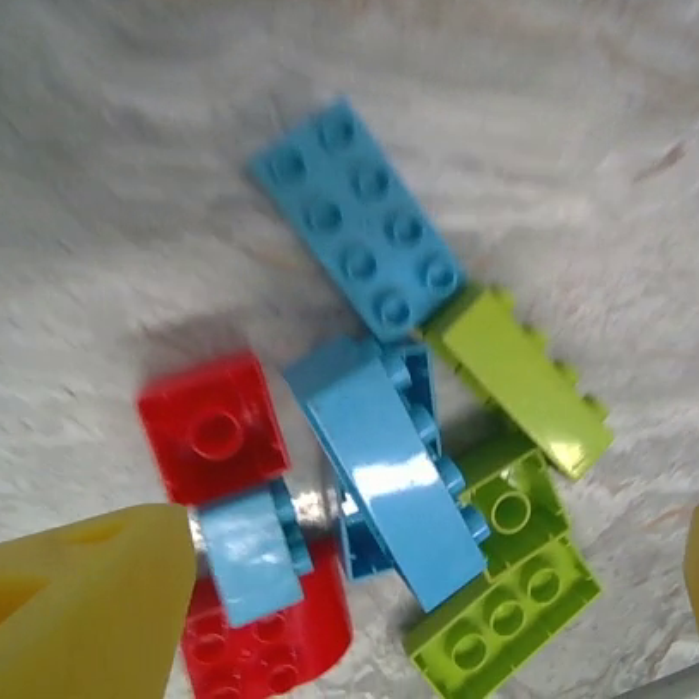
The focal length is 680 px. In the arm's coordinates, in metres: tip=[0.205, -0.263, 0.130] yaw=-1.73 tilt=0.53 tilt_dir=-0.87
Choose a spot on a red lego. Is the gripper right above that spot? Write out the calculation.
Red lego: pixel (208, 416)
Where the gripper would land: (342, 431)
Gap right in the image ≈ -0.028 m
Gap up in the image ≈ -0.002 m
Image right, in the arm's axes = (cos(yaw), sin(yaw)) = (cos(-1.73), sin(-1.73)) = (-0.159, -0.987)
Image up, in the arm's axes = (-sin(yaw), cos(yaw)) = (0.987, -0.159)
Move = gap right × image right + gap up × image up = -0.028 × (-0.159, -0.987) + (-0.002) × (0.987, -0.159) = (0.002, 0.028) m
Target = tip + move = (0.205, -0.263) + (0.002, 0.028) = (0.207, -0.235) m
Length of the move = √(0.002² + 0.028²) = 0.028 m
Lined up (within 0.02 m)? 0.028 ≥ 0.02, so no
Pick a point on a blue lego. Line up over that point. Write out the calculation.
Blue lego: pixel (327, 176)
Where the gripper would land: (342, 431)
Gap right in the image ≈ 0.004 m
Gap up in the image ≈ 0.059 m
Image right, in the arm's axes = (cos(yaw), sin(yaw)) = (cos(-1.73), sin(-1.73)) = (-0.159, -0.987)
Image up, in the arm's axes = (-sin(yaw), cos(yaw)) = (0.987, -0.159)
Move = gap right × image right + gap up × image up = 0.004 × (-0.159, -0.987) + 0.059 × (0.987, -0.159) = (0.058, -0.013) m
Target = tip + move = (0.205, -0.263) + (0.058, -0.013) = (0.263, -0.276) m
Length of the move = √(0.058² + (-0.013)²) = 0.059 m
Lined up already (within 0.02 m)? 0.059 ≥ 0.02, so no
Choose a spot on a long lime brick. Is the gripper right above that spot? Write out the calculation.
Long lime brick: pixel (476, 334)
Where the gripper would land: (342, 431)
Gap right in the image ≈ 0.043 m
Gap up in the image ≈ 0.017 m
Image right, in the arm's axes = (cos(yaw), sin(yaw)) = (cos(-1.73), sin(-1.73)) = (-0.159, -0.987)
Image up, in the arm's axes = (-sin(yaw), cos(yaw)) = (0.987, -0.159)
Move = gap right × image right + gap up × image up = 0.043 × (-0.159, -0.987) + 0.017 × (0.987, -0.159) = (0.010, -0.045) m
Target = tip + move = (0.205, -0.263) + (0.010, -0.045) = (0.215, -0.308) m
Length of the move = √(0.010² + (-0.045)²) = 0.046 m
Lined up (within 0.02 m)? 0.046 ≥ 0.02, so no
